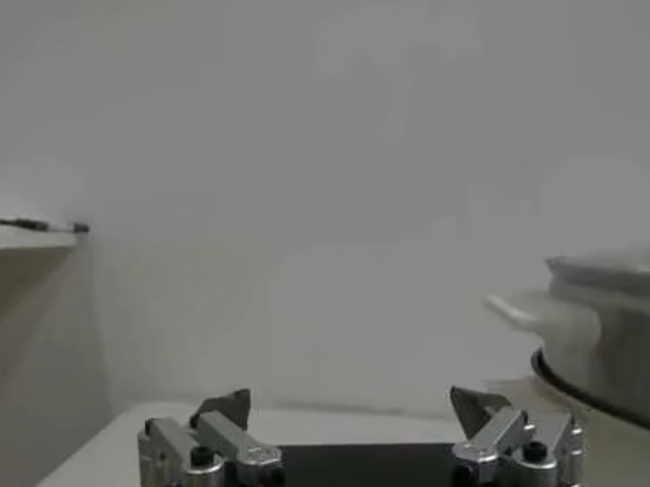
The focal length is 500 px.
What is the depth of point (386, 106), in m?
0.61
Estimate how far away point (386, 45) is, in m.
0.60
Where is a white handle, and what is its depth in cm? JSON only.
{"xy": [563, 322], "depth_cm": 27.1}
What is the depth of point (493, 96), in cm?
60.1
